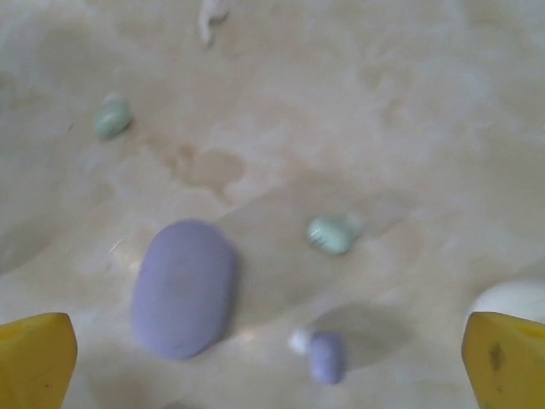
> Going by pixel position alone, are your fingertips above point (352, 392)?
Yes
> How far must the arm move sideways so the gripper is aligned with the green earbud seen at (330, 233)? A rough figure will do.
Right 1 in
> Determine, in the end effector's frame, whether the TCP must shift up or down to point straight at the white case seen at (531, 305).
Down
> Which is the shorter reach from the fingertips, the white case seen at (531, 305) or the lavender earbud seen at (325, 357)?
The lavender earbud
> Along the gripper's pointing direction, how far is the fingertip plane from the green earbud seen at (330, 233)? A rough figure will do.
~4 in
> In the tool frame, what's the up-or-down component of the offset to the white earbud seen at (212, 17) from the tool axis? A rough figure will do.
Up 2 in
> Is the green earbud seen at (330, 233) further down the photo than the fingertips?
No
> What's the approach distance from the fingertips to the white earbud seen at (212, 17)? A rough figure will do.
~8 in
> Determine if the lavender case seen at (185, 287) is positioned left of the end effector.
Yes
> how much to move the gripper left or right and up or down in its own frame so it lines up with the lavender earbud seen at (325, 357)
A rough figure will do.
Right 1 in, down 3 in
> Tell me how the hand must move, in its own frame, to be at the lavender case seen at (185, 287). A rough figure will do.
Left 1 in, down 2 in, forward 3 in
